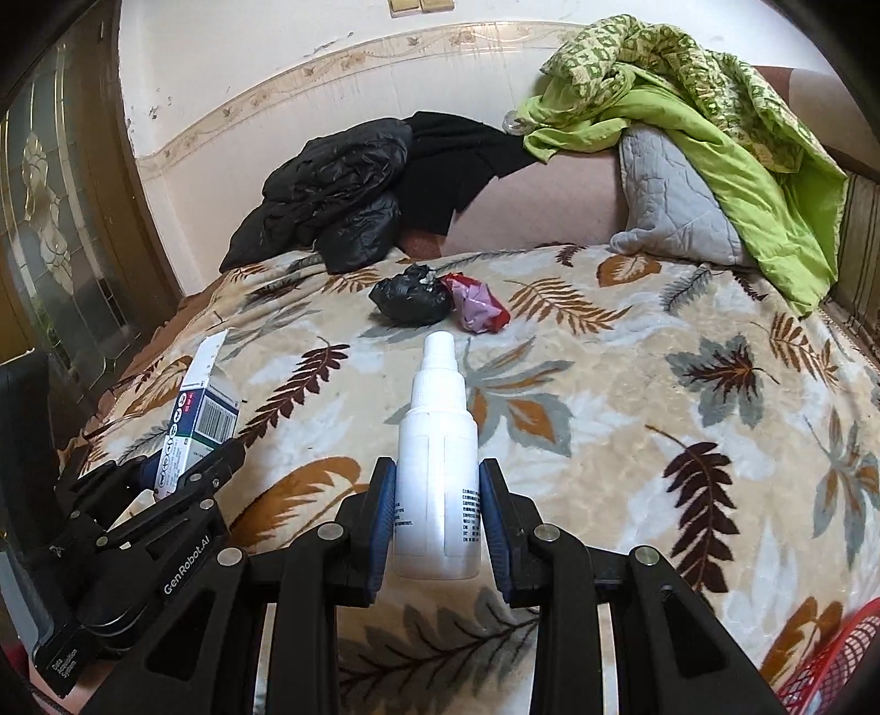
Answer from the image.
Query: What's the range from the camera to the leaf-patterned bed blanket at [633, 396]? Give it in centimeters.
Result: 25.4 centimeters
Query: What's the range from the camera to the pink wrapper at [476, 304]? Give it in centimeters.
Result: 33.1 centimeters
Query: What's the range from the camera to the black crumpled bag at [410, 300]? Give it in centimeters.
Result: 37.7 centimeters
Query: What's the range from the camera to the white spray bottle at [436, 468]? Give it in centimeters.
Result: 10.8 centimeters
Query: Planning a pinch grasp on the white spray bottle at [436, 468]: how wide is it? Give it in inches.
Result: 1.1 inches
